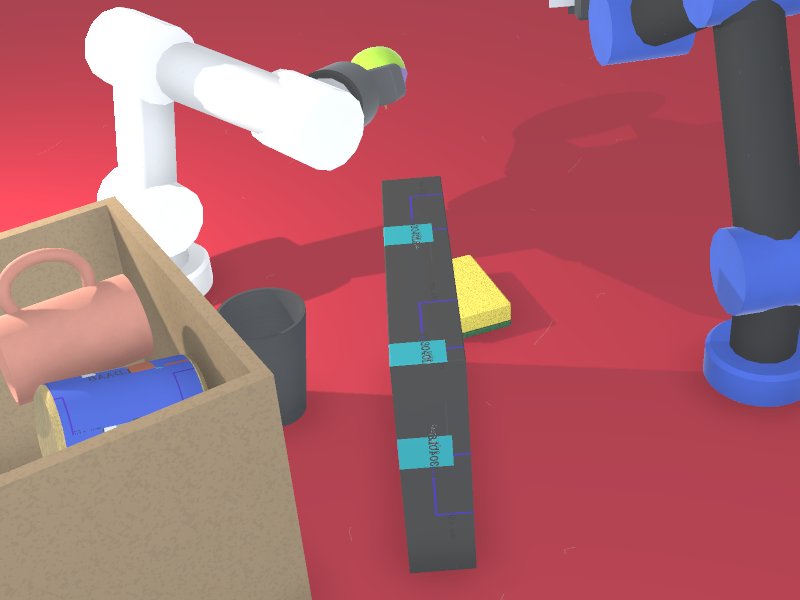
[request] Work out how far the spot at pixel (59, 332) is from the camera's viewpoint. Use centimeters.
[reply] 80.2cm.
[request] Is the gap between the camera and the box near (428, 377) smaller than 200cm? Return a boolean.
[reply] True
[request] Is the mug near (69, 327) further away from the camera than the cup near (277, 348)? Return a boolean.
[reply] False
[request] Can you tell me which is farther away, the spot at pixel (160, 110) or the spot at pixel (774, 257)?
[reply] The spot at pixel (160, 110).
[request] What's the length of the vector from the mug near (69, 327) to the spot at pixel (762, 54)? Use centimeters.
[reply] 58.0cm or so.
